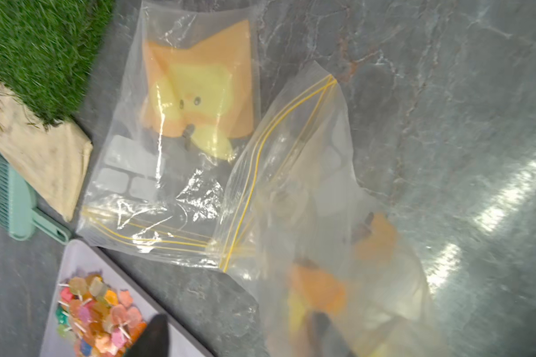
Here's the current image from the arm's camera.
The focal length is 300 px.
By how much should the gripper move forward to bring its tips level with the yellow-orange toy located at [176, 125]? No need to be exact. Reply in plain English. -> Close to 22 cm.
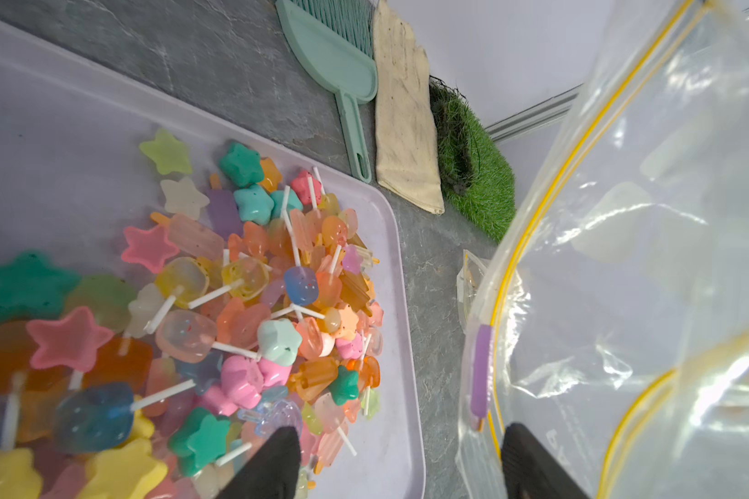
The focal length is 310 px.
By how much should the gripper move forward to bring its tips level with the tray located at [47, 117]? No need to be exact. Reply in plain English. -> Close to 7 cm.
